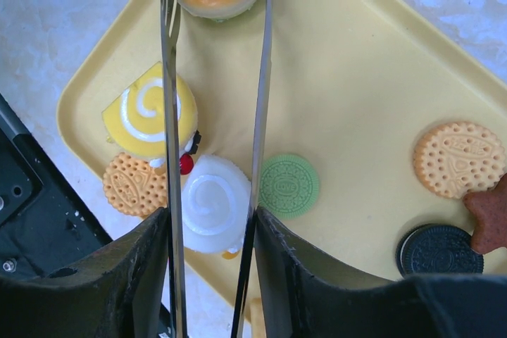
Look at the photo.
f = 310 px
Operator: If the green disc and the dark round biscuit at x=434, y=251 got mixed up and traded places, where would the dark round biscuit sit relative to the green disc afterward, right or left? Format: JSON
Robot: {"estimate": "left"}
Operator: In the camera's image, would moving the green disc straight to the left head it toward the dark round biscuit? Format: JSON
Robot: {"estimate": "no"}
Operator: With scissors working down from the picture's top, which of the dark round biscuit or the green disc do they reach first? Format: JSON
Robot: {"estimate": "the green disc"}
